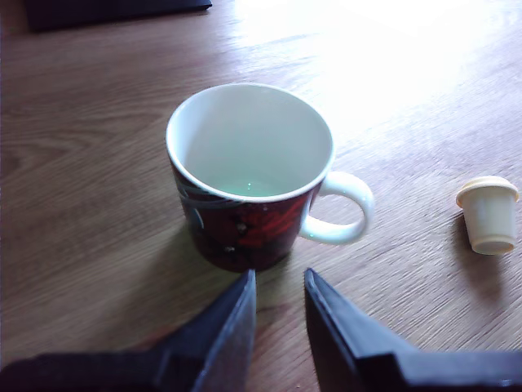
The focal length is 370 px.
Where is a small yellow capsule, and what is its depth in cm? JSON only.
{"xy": [489, 215], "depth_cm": 23.4}
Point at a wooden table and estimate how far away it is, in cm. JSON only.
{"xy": [89, 162], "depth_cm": 26.3}
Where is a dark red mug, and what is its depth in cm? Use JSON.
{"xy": [249, 176], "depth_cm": 25.0}
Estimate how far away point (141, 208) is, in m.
0.243
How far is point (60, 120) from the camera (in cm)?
28.7
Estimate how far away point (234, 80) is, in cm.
34.0
